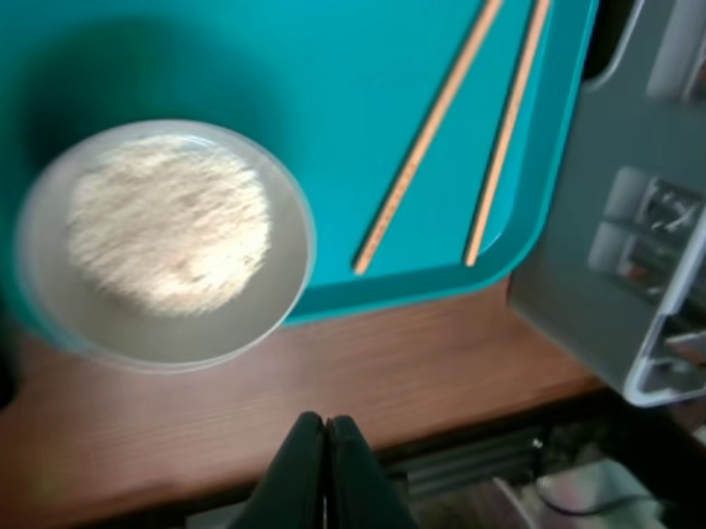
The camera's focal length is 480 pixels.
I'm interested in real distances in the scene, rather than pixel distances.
The distance separating the spot at <91, 30> and the spot at <37, 134> is roughly 5.1cm.
Along the camera's viewing axis, the spot at <493, 99> is 27.0cm out.
The depth at the spot at <91, 30> is 19.0cm.
Out of the spot at <515, 119> and the spot at <37, 134>, closest to the camera is the spot at <37, 134>.
Between the spot at <411, 94> and the spot at <518, 507>, the lens is nearest to the spot at <411, 94>.
The spot at <99, 74> is at a depth of 19.9cm.
